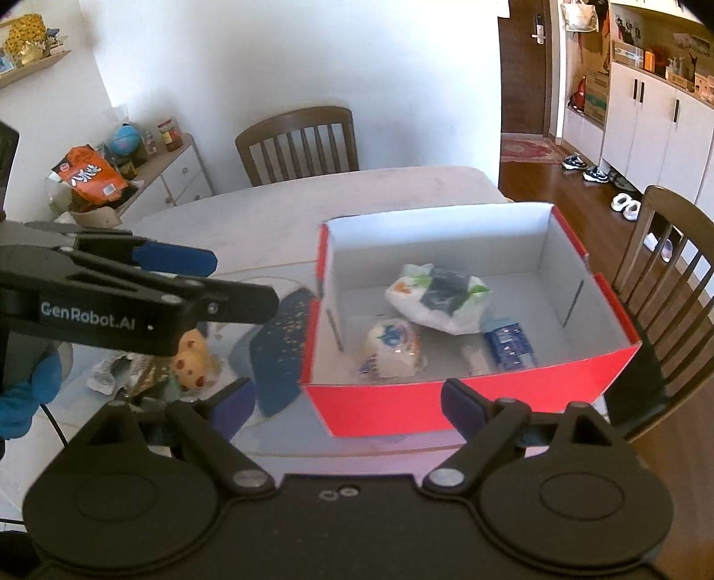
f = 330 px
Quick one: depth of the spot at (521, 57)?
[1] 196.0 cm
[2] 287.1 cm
[1] 196.0 cm
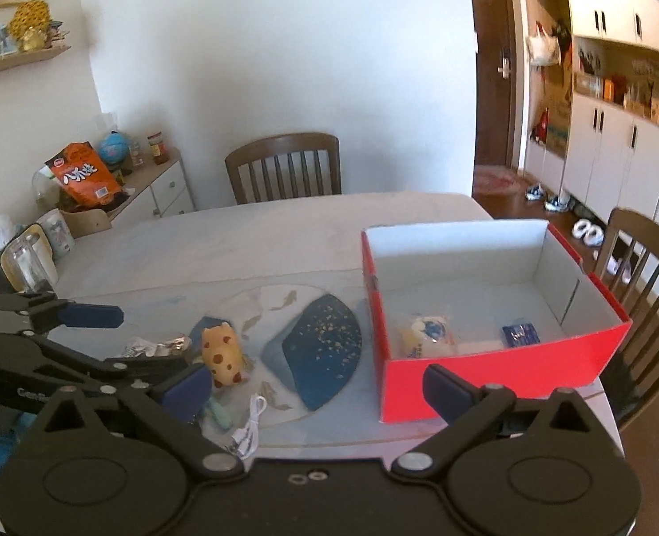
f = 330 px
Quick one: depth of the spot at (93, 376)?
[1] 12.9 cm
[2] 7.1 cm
[1] 12.9 cm
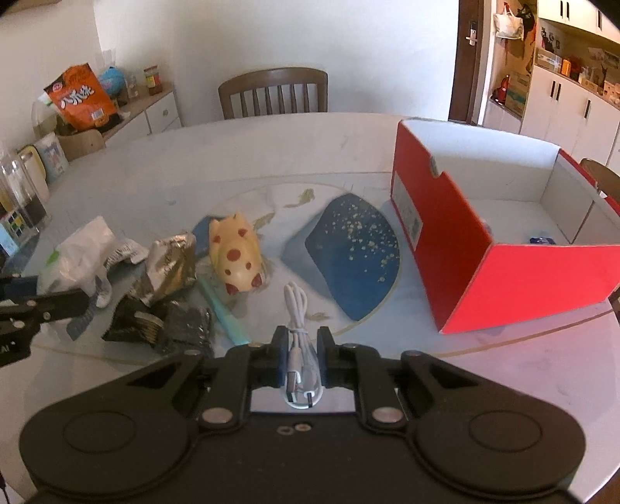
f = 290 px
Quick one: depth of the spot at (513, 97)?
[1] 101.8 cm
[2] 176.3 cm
[2] 176.3 cm
